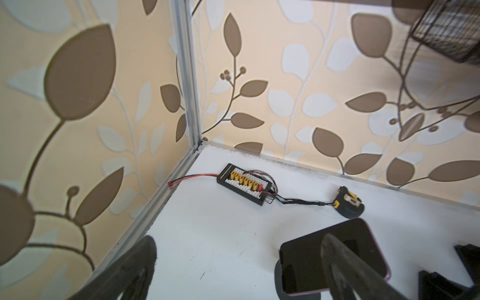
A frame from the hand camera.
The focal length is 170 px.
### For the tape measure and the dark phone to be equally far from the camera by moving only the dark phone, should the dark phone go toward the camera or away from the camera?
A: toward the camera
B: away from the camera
B

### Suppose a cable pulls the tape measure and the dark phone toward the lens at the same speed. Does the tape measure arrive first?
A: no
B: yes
A

